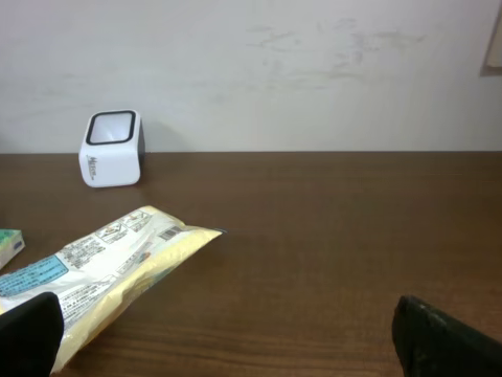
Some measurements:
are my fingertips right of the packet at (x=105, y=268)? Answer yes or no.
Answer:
Yes.
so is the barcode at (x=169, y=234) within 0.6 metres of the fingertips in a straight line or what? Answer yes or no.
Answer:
Yes.
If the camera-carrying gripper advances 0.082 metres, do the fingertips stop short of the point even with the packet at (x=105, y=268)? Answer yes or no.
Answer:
Yes.
